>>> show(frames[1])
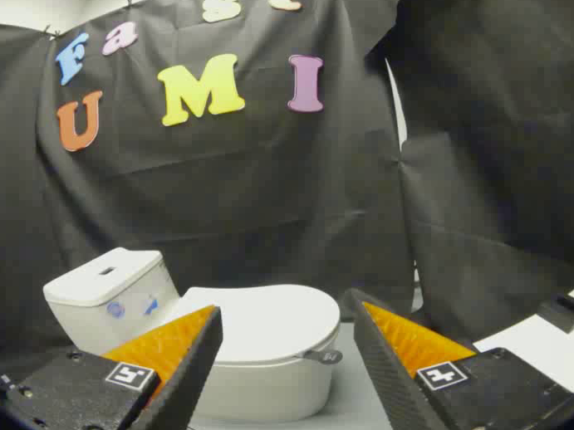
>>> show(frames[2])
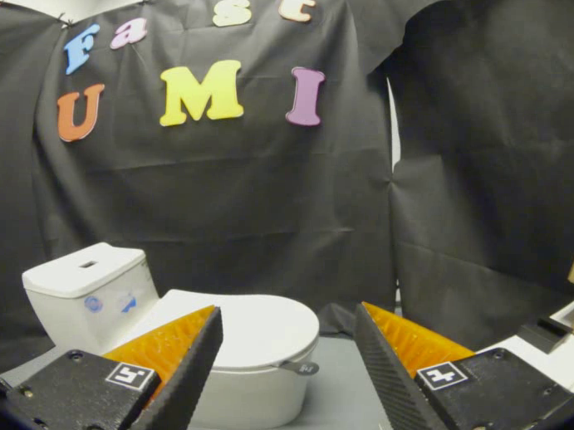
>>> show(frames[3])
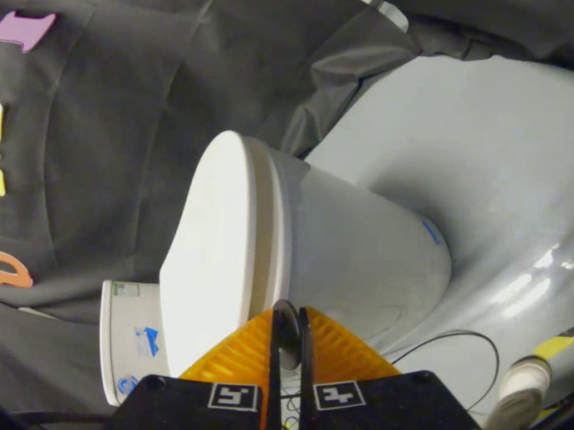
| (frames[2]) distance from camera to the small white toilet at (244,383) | 15.6 inches |
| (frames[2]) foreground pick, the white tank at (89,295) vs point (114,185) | The white tank at (89,295) |
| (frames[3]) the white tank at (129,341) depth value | 16.4 inches |
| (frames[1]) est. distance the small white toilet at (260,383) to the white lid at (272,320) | 7.2 inches |
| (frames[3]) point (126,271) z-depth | 44.0 inches |
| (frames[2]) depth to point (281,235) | 47.2 inches |
